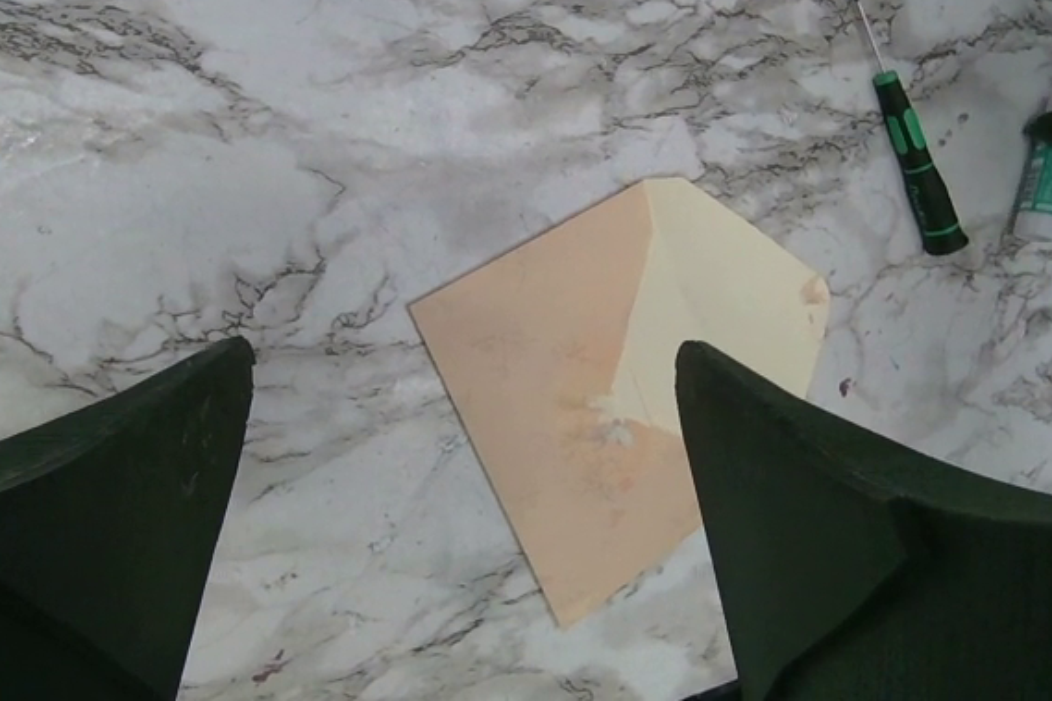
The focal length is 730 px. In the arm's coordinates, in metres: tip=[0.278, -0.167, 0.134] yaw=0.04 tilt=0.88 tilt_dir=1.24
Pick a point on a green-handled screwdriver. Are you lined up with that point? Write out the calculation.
Green-handled screwdriver: pixel (943, 237)
Where the gripper would land if lowered straight down: (341, 297)
Error right in the image ≈ 0.300 m
Error up in the image ≈ 0.018 m
Image right, in the arm's axes = (cos(yaw), sin(yaw)) = (cos(0.04), sin(0.04)) = (0.999, 0.040)
Image up, in the arm's axes = (-sin(yaw), cos(yaw)) = (-0.040, 0.999)
Move = error right * image right + error up * image up = 0.300 * (0.999, 0.040) + 0.018 * (-0.040, 0.999) = (0.299, 0.030) m
Goal = tip + move = (0.278, -0.167) + (0.299, 0.030) = (0.577, -0.137) m
Distance to move = sqrt(0.299^2 + 0.030^2) = 0.301 m
Lined up (within 0.02 m)? 0.301 >= 0.02, so no
